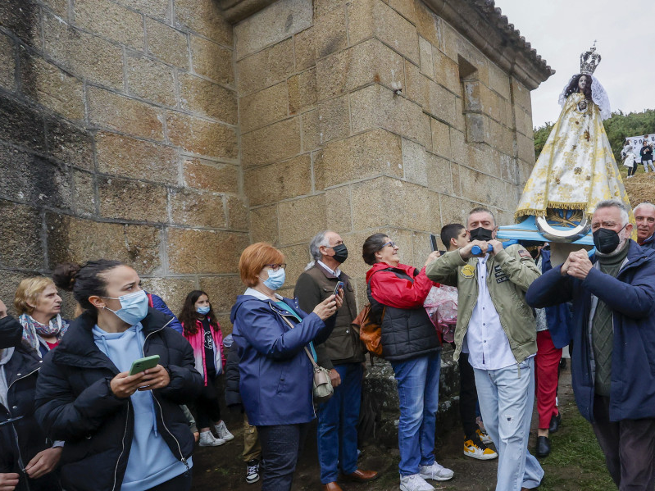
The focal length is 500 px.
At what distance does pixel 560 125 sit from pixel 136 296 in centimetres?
403

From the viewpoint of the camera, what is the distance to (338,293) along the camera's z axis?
296 centimetres

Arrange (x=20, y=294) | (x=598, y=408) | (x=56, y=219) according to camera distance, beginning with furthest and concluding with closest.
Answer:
(x=56, y=219) > (x=20, y=294) > (x=598, y=408)

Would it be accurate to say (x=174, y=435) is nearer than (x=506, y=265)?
Yes

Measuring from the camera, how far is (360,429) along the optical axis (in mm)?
4012

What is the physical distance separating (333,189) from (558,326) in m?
2.35

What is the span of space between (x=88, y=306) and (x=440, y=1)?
18.0ft

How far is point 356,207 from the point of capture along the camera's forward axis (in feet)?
15.9

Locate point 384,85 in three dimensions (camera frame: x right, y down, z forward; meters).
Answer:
(0.55, -1.55, 4.92)

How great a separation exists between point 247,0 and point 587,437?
17.7 ft

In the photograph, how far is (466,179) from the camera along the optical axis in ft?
21.3

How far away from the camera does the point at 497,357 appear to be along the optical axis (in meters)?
3.02

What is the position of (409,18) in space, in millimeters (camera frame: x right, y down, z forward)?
(884, -2452, 5477)

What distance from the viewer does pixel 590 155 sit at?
4.37 meters

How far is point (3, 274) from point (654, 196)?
1989 cm

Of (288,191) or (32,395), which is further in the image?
(288,191)

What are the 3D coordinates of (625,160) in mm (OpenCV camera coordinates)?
(13676, -3919, 23573)

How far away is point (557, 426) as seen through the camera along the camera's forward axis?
4.31 m

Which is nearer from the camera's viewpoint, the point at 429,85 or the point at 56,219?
the point at 56,219

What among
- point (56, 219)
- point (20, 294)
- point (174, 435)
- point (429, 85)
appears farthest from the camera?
point (429, 85)

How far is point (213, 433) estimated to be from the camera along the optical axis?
4825mm

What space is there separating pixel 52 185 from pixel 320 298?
7.70 feet

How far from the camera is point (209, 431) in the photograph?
4762 mm
